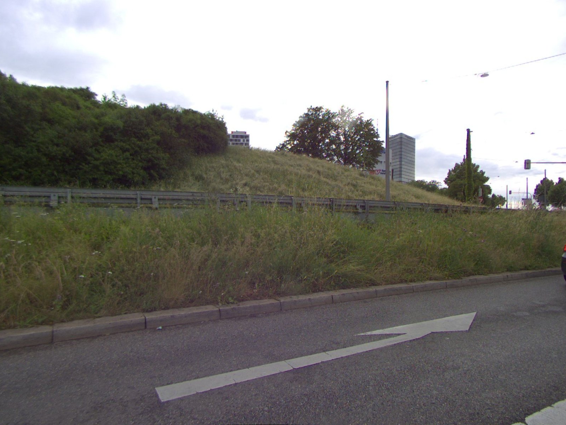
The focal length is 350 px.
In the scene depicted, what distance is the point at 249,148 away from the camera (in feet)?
129

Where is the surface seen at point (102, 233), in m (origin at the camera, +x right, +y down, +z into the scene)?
(-3.24, 0.36, 6.08)

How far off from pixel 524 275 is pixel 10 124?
23709 mm

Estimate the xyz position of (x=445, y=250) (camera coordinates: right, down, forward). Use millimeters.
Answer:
(3747, 844, 8251)

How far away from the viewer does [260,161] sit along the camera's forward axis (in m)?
33.8

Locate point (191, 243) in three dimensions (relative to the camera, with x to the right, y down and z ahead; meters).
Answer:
(-1.55, 0.51, 5.83)

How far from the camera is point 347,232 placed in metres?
7.78

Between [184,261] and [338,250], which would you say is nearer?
[184,261]

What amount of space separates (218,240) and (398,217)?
5177 mm

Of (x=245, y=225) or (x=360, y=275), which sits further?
(x=245, y=225)

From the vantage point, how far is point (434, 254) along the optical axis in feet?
27.3

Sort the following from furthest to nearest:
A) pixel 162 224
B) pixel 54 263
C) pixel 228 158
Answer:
pixel 228 158 → pixel 162 224 → pixel 54 263

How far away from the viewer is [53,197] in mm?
6914

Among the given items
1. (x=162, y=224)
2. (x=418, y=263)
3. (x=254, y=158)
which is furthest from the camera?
(x=254, y=158)

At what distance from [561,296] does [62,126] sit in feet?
79.7

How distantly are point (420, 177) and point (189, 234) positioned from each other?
8015 cm

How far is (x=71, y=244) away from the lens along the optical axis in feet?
18.1

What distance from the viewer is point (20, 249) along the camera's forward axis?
16.7 ft

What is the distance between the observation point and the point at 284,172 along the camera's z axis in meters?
32.2

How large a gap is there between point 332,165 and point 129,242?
3683cm

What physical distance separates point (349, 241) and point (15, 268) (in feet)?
19.5

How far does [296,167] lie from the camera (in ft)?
112

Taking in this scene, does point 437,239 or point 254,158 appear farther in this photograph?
point 254,158
